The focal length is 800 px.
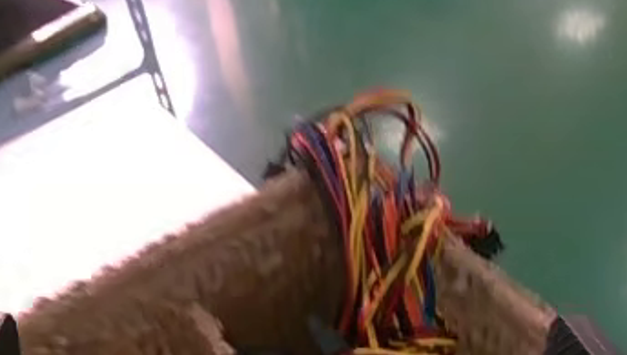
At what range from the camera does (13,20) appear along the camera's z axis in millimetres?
1750

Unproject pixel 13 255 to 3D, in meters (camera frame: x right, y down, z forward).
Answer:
(-0.322, 0.083, 0.822)

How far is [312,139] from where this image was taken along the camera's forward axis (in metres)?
0.396

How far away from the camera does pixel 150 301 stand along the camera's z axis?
1.177 ft

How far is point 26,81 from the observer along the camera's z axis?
1636mm

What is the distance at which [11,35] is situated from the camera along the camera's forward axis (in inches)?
66.86

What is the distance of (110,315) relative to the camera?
350 millimetres

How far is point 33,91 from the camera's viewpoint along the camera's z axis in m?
1.606

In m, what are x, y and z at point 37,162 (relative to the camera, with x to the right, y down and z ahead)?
(-0.339, -0.018, 0.955)

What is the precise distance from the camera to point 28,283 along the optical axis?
78.5 cm

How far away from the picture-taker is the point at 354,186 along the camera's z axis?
38.3 centimetres

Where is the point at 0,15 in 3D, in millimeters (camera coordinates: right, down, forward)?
(-704, -363, 1782)
